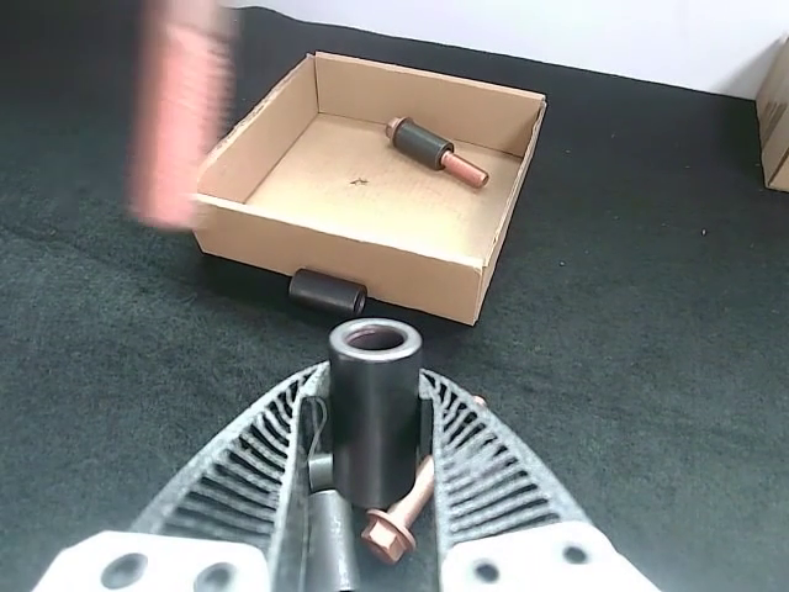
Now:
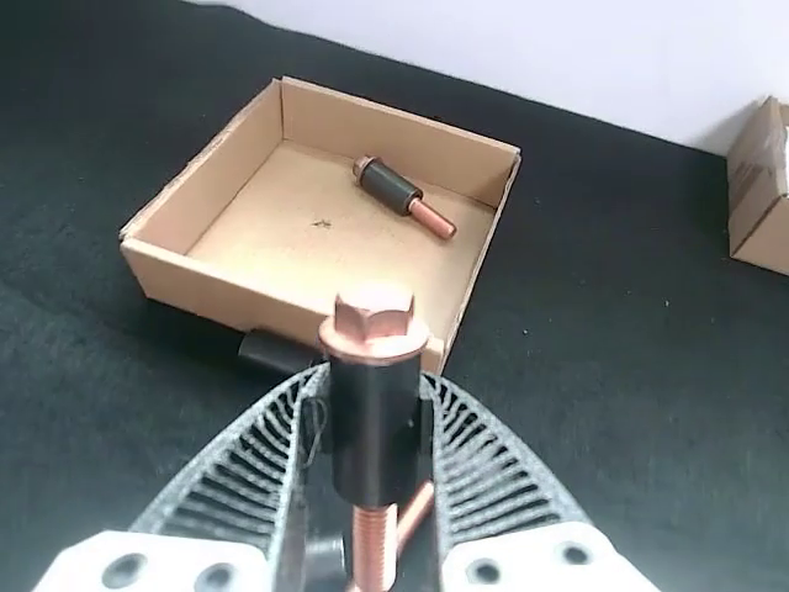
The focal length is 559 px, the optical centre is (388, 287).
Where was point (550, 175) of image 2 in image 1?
[578, 128]
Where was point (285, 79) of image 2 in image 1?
[318, 54]
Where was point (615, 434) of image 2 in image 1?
[658, 350]
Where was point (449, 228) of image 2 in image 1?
[481, 176]
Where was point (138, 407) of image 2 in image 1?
[200, 344]
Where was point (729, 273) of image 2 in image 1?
[765, 202]
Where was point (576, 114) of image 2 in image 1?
[601, 73]
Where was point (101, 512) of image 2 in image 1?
[171, 431]
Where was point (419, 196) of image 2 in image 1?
[451, 149]
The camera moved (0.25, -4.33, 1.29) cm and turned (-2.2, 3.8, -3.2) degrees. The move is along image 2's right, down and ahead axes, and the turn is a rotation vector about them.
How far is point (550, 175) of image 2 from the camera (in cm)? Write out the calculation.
In image 1: (578, 128)
Lens distortion: small
Corrected for the turn = (578, 128) rotated by (2.2, -3.8, 3.2) degrees = (548, 118)
Parallax in y = 118 − 175 = -57 px
Pixels from centre = 118 − 287 = -169 px
Depth = (focal length × move down − pixels from centre × move ahead) ÷ parallax = (559 × (-4.33) − (-169) × 1.29) ÷ (-57) = (-2420.47 − (-218.01)) ÷ (-57) = -2202.46 ÷ (-57) = 38.6 cm
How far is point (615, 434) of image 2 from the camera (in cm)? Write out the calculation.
In image 1: (658, 350)
Lens distortion: small
Corrected for the turn = (658, 350) rotated by (2.2, -3.8, 3.2) degrees = (610, 340)
Parallax in y = 340 − 434 = -94 px
Pixels from centre = 340 − 287 = 53 px
Depth = (focal length × move down − pixels from centre × move ahead) ÷ parallax = (559 × (-4.33) − 53 × 1.29) ÷ (-94) = (-2420.47 − 68.37) ÷ (-94) = -2488.84 ÷ (-94) = 26.5 cm
